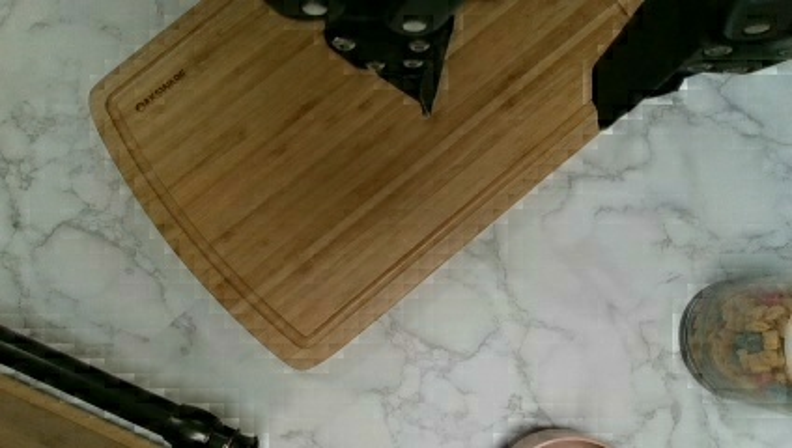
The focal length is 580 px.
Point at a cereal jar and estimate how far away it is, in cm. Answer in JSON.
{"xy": [742, 340], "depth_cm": 39.1}
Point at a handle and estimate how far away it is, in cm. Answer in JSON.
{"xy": [113, 402], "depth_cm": 37.1}
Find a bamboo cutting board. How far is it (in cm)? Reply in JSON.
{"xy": [327, 196], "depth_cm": 46.4}
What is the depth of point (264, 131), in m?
0.47
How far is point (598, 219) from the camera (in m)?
0.48
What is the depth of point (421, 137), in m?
0.47
